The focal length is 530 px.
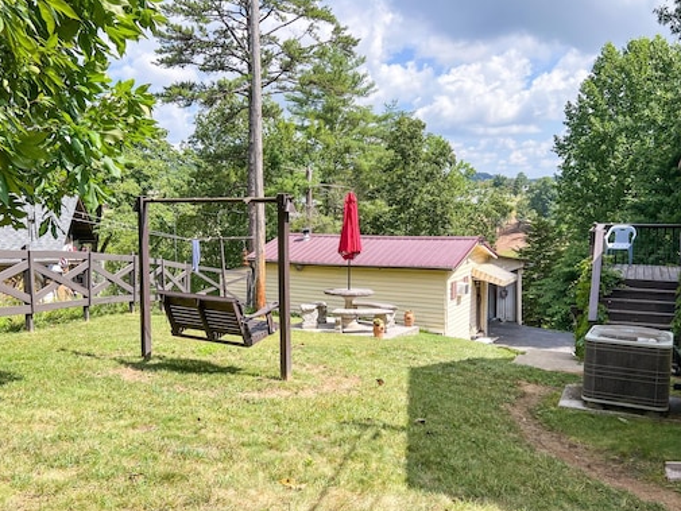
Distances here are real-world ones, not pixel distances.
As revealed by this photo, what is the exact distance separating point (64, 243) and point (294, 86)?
11.0 metres

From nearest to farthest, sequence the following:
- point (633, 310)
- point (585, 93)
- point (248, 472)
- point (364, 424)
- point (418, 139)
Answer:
point (248, 472) → point (364, 424) → point (633, 310) → point (585, 93) → point (418, 139)

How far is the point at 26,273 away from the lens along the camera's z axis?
9.61m

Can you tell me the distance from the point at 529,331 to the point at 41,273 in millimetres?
17973

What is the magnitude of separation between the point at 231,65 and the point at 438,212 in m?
17.0

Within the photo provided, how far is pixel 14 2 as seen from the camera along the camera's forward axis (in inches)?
81.0

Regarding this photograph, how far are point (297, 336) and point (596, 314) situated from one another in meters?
5.55

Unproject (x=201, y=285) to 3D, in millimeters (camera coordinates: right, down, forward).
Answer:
(-7440, 1600, 28200)

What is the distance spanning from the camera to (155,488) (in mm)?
3439

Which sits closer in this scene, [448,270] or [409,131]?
[448,270]

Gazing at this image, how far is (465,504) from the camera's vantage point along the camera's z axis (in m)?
3.41

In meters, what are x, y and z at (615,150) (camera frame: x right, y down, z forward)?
(11.93, -4.55, 23.15)

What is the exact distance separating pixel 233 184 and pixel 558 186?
1493 centimetres

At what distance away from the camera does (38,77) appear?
267cm

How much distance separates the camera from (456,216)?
32.0 m

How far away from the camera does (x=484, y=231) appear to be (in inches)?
1600

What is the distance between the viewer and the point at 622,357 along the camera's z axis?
19.2ft

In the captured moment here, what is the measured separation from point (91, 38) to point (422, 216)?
28854mm

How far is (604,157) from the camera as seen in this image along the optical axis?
926 inches

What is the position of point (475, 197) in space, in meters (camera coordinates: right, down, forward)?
(10.75, -4.60, 42.38)

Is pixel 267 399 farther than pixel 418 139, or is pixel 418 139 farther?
pixel 418 139

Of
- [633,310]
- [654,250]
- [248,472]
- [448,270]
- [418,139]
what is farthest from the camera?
[418,139]

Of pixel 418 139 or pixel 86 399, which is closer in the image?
pixel 86 399
